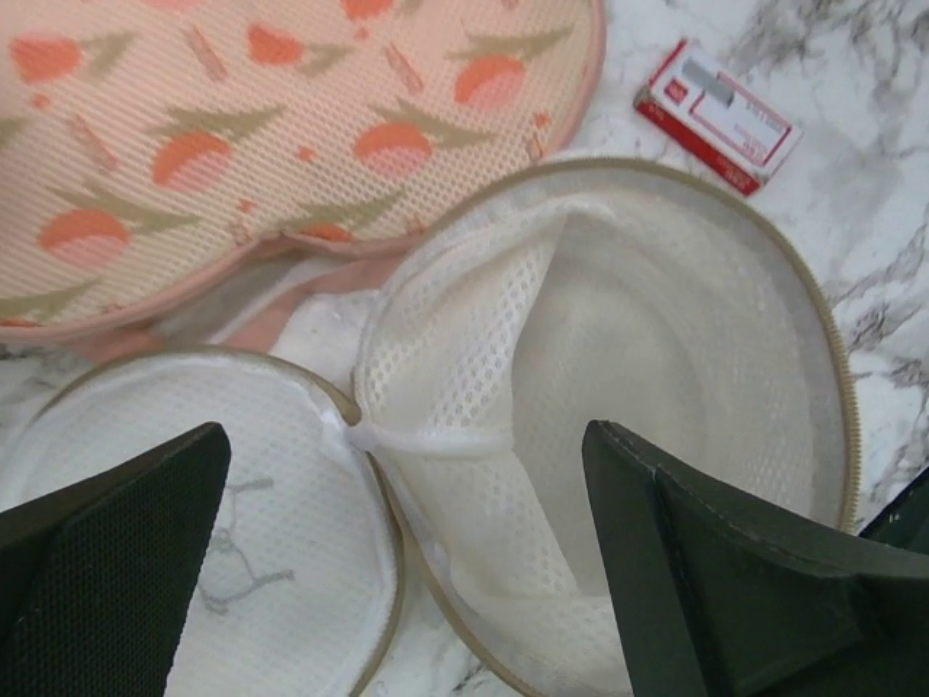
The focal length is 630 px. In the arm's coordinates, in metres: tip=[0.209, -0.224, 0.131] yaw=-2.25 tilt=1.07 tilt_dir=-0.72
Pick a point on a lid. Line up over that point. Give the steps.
Lid: pixel (291, 616)
Spot straight below the gripper: (398, 446)
Error right in the picture ≈ -0.041 m
Error up in the picture ≈ -0.065 m
Picture right, in the arm's axes = (cos(yaw), sin(yaw)) = (cos(-2.25), sin(-2.25)) = (-0.628, -0.778)
Picture up, in the arm's axes = (-sin(yaw), cos(yaw)) = (0.778, -0.628)
Move = error right · picture right + error up · picture up = -0.041 · (-0.628, -0.778) + (-0.065) · (0.778, -0.628) = (-0.025, 0.073) m
Goal = tip + move = (0.209, -0.224) + (-0.025, 0.073) = (0.184, -0.151) m
Length of the move = √((-0.025)² + 0.073²) = 0.077 m
Lined up before moving (within 0.02 m)? 0.077 ≥ 0.02, so no
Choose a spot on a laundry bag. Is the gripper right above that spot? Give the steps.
Laundry bag: pixel (491, 371)
Spot straight below the gripper: (398, 446)
Error right in the picture ≈ 0.029 m
Error up in the picture ≈ 0.022 m
Picture right, in the arm's axes = (cos(yaw), sin(yaw)) = (cos(-2.25), sin(-2.25)) = (-0.628, -0.778)
Picture up, in the arm's axes = (-sin(yaw), cos(yaw)) = (0.778, -0.628)
Move = error right · picture right + error up · picture up = 0.029 · (-0.628, -0.778) + 0.022 · (0.778, -0.628) = (-0.001, -0.036) m
Goal = tip + move = (0.209, -0.224) + (-0.001, -0.036) = (0.208, -0.260) m
Length of the move = √((-0.001)² + (-0.036)²) = 0.036 m
Lined up (within 0.02 m)? 0.036 ≥ 0.02, so no
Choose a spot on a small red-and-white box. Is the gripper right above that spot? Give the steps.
Small red-and-white box: pixel (697, 102)
Spot straight below the gripper: (398, 446)
Error right in the picture ≈ 0.138 m
Error up in the picture ≈ 0.157 m
Picture right, in the arm's axes = (cos(yaw), sin(yaw)) = (cos(-2.25), sin(-2.25)) = (-0.628, -0.778)
Picture up, in the arm's axes = (-sin(yaw), cos(yaw)) = (0.778, -0.628)
Move = error right · picture right + error up · picture up = 0.138 · (-0.628, -0.778) + 0.157 · (0.778, -0.628) = (0.035, -0.206) m
Goal = tip + move = (0.209, -0.224) + (0.035, -0.206) = (0.244, -0.430) m
Length of the move = √(0.035² + (-0.206)²) = 0.209 m
Lined up (within 0.02 m)? 0.209 ≥ 0.02, so no
